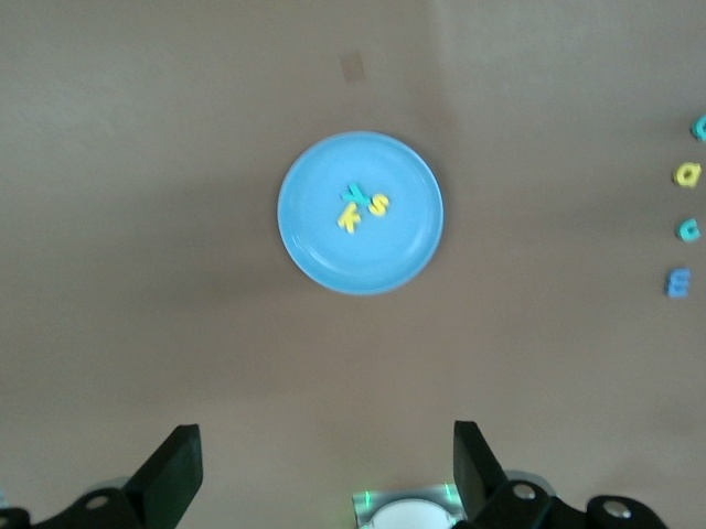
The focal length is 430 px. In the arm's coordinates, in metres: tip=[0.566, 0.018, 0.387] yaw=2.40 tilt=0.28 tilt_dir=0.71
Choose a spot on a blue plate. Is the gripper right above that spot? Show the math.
Blue plate: pixel (320, 249)
Going straight down, the gripper lands at: (357, 207)
Offset right in the image ≈ -0.048 m
Offset up in the image ≈ -0.052 m
Image right, in the arm's axes = (cos(yaw), sin(yaw)) = (cos(2.40), sin(2.40)) = (-0.737, 0.675)
Image up, in the arm's axes = (-sin(yaw), cos(yaw)) = (-0.675, -0.737)
Move = offset right · image right + offset up · image up = -0.048 · (-0.737, 0.675) + (-0.052) · (-0.675, -0.737) = (0.070, 0.006) m
New position = tip + move = (0.566, 0.018) + (0.070, 0.006) = (0.636, 0.024) m
Length of the move = √(0.070² + 0.006²) = 0.070 m
Lined up (within 0.02 m)? 0.070 ≥ 0.02, so no
